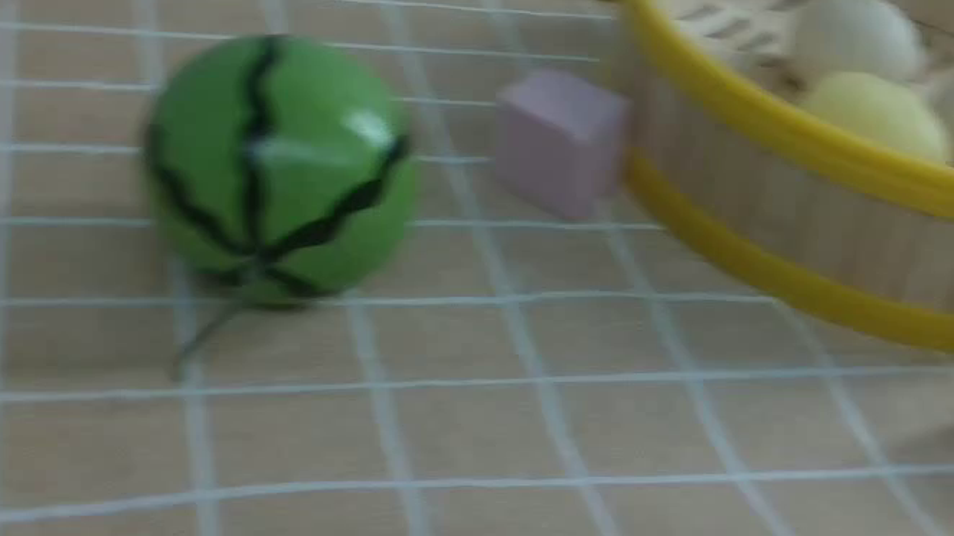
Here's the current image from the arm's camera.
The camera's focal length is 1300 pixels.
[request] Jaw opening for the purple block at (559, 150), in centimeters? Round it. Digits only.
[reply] 5
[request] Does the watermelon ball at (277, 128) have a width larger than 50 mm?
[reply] Yes.
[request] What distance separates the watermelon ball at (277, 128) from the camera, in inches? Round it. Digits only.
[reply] 13
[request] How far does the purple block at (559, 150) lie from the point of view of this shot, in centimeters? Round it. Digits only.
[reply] 44
